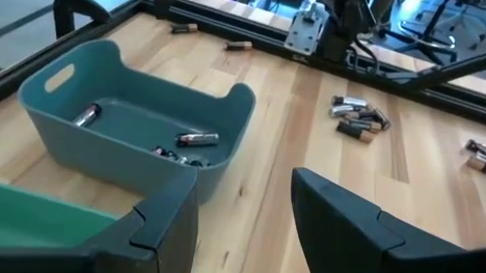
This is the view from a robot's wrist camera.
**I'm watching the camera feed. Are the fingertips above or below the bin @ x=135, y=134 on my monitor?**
Below

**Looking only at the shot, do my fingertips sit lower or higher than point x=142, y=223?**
Higher

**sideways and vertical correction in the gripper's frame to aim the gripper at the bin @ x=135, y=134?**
Left 10.5 cm, down 8.6 cm

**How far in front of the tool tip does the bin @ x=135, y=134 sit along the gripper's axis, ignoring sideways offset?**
26.5 cm

